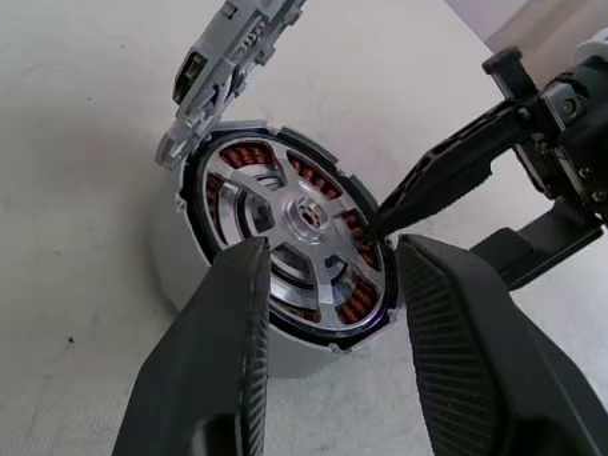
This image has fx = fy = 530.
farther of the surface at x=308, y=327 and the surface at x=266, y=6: The surface at x=308, y=327
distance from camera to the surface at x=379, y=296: 0.193 metres
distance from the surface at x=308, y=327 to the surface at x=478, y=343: 0.101 metres
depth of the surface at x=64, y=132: 0.180 metres
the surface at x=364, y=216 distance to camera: 0.214 metres
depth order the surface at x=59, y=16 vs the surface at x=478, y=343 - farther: The surface at x=59, y=16
